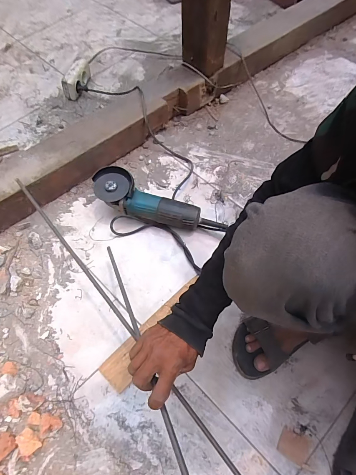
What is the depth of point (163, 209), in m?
0.63
